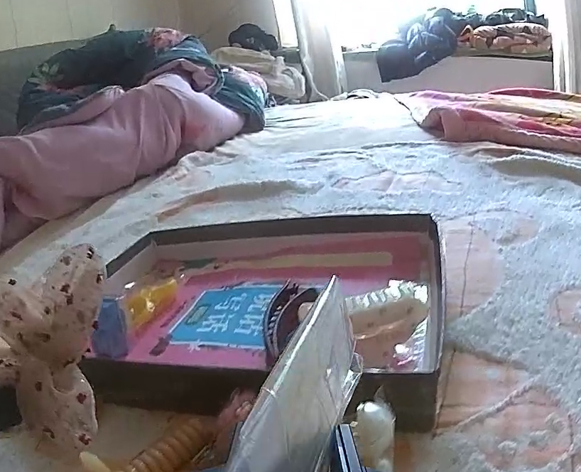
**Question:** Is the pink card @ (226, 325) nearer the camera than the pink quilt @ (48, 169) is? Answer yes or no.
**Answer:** yes

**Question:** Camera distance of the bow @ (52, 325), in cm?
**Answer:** 16.1 centimetres

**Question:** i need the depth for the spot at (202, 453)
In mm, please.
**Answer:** 203 millimetres

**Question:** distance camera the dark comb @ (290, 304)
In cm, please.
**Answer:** 28.9 centimetres

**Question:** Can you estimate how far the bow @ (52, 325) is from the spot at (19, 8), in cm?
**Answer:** 216.6 centimetres

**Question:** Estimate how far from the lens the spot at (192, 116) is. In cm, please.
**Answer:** 103.5 centimetres

